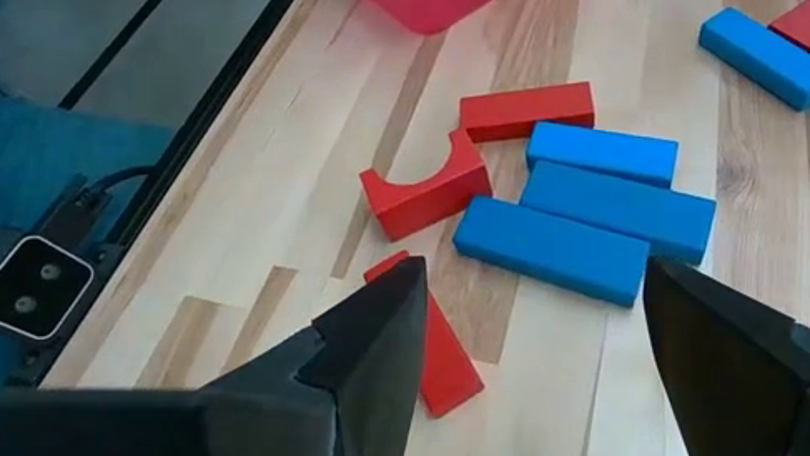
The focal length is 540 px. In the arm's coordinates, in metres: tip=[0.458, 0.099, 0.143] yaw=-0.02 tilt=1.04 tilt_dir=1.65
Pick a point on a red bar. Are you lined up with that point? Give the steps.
Red bar: pixel (498, 114)
Where the gripper would land if it went straight down: (571, 447)
Offset right in the image: about -0.022 m
Offset up in the image: about 0.171 m
Image right, in the arm's axes = (cos(yaw), sin(yaw)) = (cos(-0.02), sin(-0.02)) = (1.000, -0.020)
Image up, in the arm's axes = (-sin(yaw), cos(yaw)) = (0.020, 1.000)
Move = offset right * image right + offset up * image up = -0.022 * (1.000, -0.020) + 0.171 * (0.020, 1.000) = (-0.019, 0.171) m
Goal = tip + move = (0.458, 0.099) + (-0.019, 0.171) = (0.439, 0.270) m
Length of the move = sqrt((-0.019)^2 + 0.171^2) = 0.172 m
Lined up (within 0.02 m)? 0.172 >= 0.02, so no
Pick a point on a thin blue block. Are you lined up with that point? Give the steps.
Thin blue block: pixel (661, 217)
Where the gripper would land if it went straight down: (571, 447)
Offset right in the image: about 0.052 m
Offset up in the image: about 0.093 m
Image right, in the arm's axes = (cos(yaw), sin(yaw)) = (cos(-0.02), sin(-0.02)) = (1.000, -0.020)
Image up, in the arm's axes = (-sin(yaw), cos(yaw)) = (0.020, 1.000)
Move = offset right * image right + offset up * image up = 0.052 * (1.000, -0.020) + 0.093 * (0.020, 1.000) = (0.054, 0.092) m
Goal = tip + move = (0.458, 0.099) + (0.054, 0.092) = (0.512, 0.191) m
Length of the move = sqrt(0.054^2 + 0.092^2) = 0.107 m
Lined up (within 0.02 m)? 0.107 >= 0.02, so no
